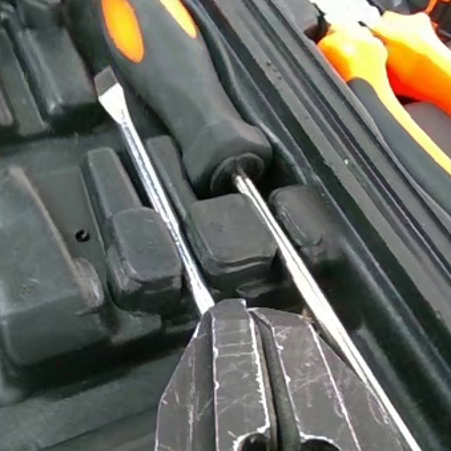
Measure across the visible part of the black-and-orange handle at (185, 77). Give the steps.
Physical size: about 2.1 cm
Opposite edges: (147, 101), (210, 62)
Size in pixels = sqrt((210 - 147)^2 + (101 - 62)^2) = 74 px
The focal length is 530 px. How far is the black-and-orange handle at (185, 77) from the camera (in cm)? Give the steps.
Distance from the camera = focal length * physical size / size in pixels = 530 * 2.1 / 74 = 15.0 cm
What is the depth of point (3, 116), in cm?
14.4
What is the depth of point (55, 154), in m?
0.149
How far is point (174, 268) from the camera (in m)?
0.116
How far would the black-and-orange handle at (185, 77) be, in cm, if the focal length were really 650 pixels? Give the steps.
Distance from the camera = focal length * physical size / size in pixels = 650 * 2.1 / 74 = 18.4 cm
